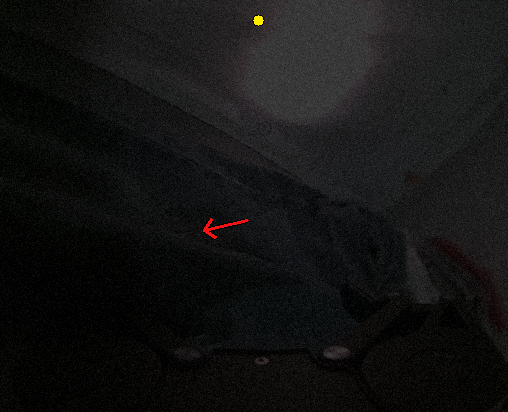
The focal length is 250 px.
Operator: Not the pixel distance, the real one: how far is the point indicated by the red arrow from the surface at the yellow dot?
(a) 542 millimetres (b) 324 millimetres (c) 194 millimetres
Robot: b
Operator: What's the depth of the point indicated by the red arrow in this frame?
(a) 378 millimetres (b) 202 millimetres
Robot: b
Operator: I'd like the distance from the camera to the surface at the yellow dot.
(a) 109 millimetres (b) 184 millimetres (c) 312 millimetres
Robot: c
